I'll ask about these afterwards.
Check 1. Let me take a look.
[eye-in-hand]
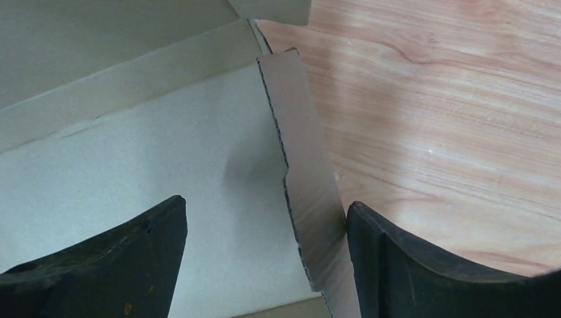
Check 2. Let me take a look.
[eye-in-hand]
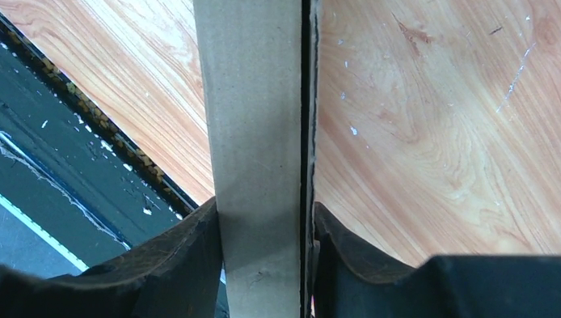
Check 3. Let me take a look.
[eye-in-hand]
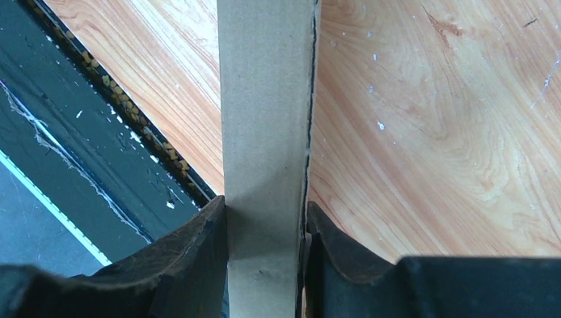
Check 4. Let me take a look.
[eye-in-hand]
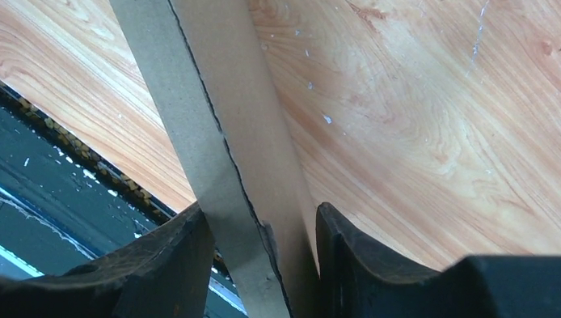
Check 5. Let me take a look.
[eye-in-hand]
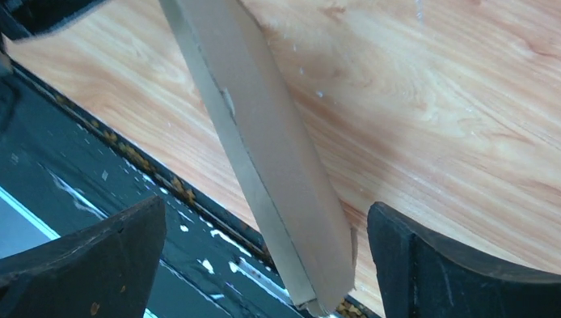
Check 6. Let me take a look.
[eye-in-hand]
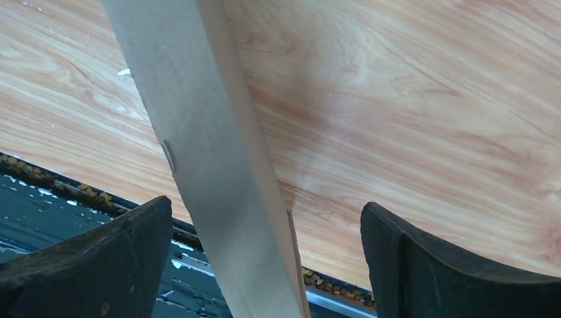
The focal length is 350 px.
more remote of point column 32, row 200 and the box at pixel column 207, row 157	Point column 32, row 200.
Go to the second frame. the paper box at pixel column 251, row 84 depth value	10 cm.
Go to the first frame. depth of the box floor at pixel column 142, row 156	17 cm.
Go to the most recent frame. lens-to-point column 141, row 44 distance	12 cm.
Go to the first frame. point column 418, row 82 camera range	16 cm.
